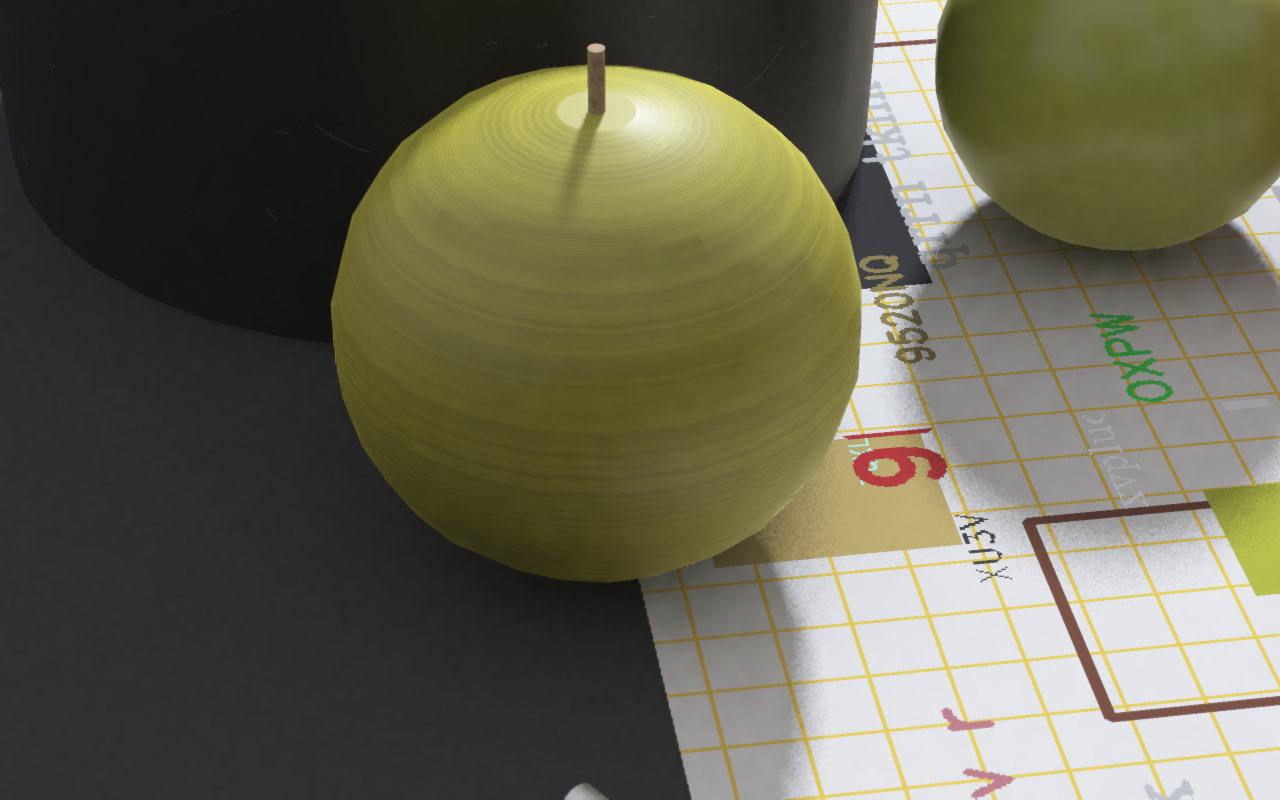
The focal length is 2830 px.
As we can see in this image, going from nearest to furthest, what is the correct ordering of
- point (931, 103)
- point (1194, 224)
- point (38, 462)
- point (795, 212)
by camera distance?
point (795, 212), point (38, 462), point (1194, 224), point (931, 103)

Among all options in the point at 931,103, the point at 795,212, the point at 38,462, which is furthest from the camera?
the point at 931,103

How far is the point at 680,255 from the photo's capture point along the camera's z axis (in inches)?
15.37

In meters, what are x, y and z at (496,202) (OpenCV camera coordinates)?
(-0.020, -0.028, 0.394)

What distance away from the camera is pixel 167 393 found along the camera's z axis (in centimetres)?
47.4

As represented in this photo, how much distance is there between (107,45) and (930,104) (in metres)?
0.168

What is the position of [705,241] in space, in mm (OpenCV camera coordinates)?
(9, -22, 392)

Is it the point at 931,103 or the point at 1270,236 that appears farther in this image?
the point at 931,103

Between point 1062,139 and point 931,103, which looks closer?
point 1062,139

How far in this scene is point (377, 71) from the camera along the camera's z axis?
451mm

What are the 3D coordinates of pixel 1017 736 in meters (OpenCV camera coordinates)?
(0.054, 0.048, 0.407)

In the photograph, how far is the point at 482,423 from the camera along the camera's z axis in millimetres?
393

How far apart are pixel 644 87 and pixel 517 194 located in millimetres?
31

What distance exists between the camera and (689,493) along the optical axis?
0.399 meters

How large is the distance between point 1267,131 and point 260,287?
0.173 meters

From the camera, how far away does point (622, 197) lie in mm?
392

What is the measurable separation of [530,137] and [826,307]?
0.049 metres

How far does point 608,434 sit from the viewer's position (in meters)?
0.391

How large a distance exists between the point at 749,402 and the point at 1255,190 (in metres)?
0.135

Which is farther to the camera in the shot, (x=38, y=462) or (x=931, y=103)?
(x=931, y=103)

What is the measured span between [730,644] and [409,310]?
7.2 cm

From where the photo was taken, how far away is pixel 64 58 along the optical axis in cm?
47.7

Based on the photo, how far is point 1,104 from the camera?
1.807ft
